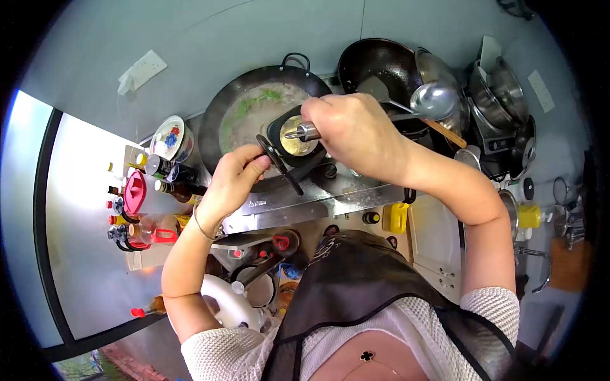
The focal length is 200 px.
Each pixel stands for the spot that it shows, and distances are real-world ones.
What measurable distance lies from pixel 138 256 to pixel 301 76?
0.96 m

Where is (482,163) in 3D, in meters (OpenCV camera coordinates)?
(0.726, -0.128, 0.509)

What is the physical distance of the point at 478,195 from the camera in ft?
0.51

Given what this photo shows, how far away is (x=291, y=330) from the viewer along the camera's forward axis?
0.708 ft

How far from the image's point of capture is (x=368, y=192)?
1.900 feet

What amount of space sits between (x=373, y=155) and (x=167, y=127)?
0.74 metres

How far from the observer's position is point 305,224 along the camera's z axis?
1.34 m

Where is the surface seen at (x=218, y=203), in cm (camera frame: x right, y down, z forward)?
(-9.8, 1.0, 22.4)

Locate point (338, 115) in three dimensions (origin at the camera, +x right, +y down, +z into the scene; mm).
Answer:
(32, -64, 146)

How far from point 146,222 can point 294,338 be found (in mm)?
496

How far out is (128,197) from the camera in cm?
40.5

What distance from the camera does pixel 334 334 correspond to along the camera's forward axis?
0.19 m

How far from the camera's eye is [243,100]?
0.54 m

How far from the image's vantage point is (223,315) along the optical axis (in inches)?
21.96

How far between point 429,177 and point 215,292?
71.3 centimetres

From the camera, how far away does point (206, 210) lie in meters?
0.22
